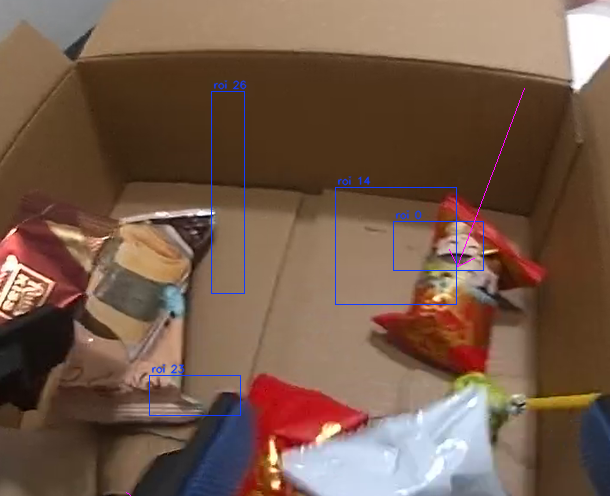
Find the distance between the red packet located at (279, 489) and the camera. 16.9 cm
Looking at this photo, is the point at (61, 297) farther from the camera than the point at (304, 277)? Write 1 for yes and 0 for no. 0
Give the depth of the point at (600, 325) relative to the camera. 13.9 cm
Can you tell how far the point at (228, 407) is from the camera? 10.4 cm
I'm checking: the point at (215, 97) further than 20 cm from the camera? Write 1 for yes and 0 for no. 1
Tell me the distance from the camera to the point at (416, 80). 20.8 cm
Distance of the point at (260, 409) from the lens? 19.7 cm
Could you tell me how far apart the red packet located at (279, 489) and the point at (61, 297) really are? 9.5 cm
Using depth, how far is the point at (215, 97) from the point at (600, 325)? 18.9 cm
